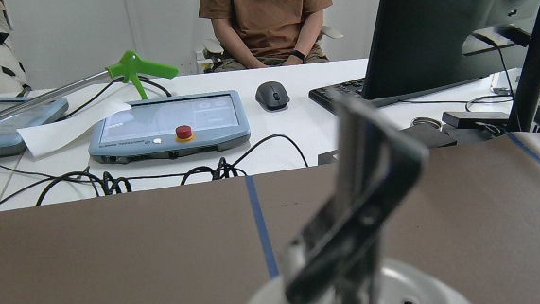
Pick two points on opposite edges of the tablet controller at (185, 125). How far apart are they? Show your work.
Real span ≈ 29.7 cm
Opposite edges: (91, 136), (247, 118)
Apparent span = √((247 - 91)² + (136 - 118)²) = 157 px
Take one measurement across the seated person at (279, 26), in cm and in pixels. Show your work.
Real span ≈ 44.9 cm
Opposite edges: (213, 26), (322, 26)
Apparent span = 322 - 213 = 109 px
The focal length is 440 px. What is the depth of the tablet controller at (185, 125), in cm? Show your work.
Depth = focal length · real span / apparent span = 440 · 29.7 / 157 = 83.2 cm
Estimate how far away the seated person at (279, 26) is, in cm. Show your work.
Depth = focal length · real span / apparent span = 440 · 44.9 / 109 = 181.2 cm
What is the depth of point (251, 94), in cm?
105.9
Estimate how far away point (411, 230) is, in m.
0.495
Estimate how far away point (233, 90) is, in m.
1.085
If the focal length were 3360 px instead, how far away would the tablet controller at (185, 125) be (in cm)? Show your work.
Depth = focal length · real span / apparent span = 3360 · 29.7 / 157 = 635.6 cm
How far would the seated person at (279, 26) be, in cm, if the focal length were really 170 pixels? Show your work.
Depth = focal length · real span / apparent span = 170 · 44.9 / 109 = 70.0 cm
